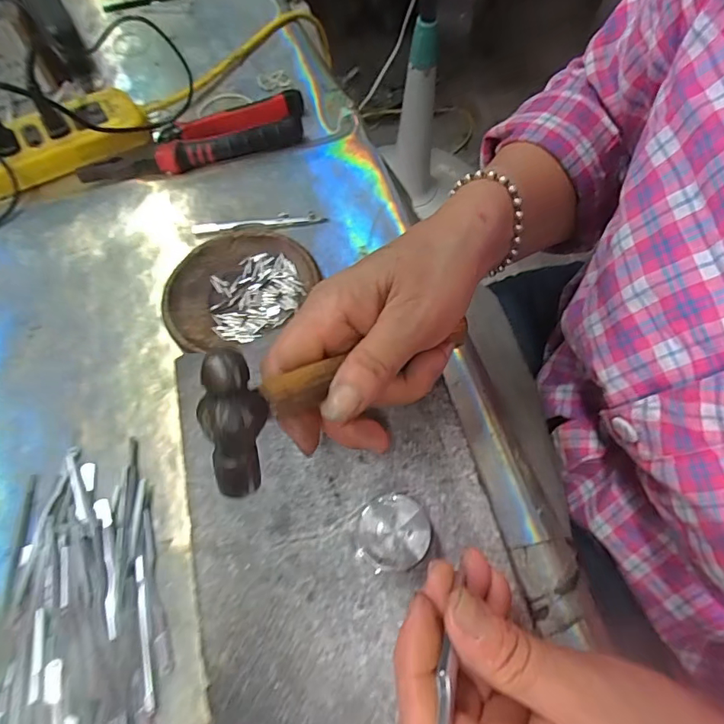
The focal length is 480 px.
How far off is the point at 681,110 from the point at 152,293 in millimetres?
347

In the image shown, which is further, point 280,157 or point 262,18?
point 262,18

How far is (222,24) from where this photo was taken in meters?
0.54

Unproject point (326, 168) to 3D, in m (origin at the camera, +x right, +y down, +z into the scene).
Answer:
(-0.032, -0.174, 0.430)

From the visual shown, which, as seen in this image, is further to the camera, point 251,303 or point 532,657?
point 251,303

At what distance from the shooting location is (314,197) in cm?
40.9

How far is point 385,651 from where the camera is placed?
0.22m

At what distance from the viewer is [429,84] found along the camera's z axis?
80.1 cm

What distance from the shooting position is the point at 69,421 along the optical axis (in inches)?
12.84

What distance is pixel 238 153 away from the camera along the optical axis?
44.0 cm

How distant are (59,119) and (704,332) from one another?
0.50m

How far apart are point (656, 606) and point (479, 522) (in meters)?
0.17

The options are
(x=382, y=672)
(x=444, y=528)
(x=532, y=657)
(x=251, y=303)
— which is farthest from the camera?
(x=251, y=303)

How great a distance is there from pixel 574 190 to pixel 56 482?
0.37 m

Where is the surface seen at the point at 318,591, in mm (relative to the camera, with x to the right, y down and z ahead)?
(-21, 111, 231)

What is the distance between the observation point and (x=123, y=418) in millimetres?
328

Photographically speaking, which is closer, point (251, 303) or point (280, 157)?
point (251, 303)

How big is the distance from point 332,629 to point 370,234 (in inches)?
11.30

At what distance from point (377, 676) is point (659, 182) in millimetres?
261

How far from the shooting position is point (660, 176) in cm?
22.3

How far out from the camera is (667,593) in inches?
12.22

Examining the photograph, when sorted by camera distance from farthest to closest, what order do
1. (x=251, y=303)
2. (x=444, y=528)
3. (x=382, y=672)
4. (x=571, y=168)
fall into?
(x=251, y=303), (x=571, y=168), (x=444, y=528), (x=382, y=672)

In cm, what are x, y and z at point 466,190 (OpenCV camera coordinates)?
(5.6, -9.2, 25.7)
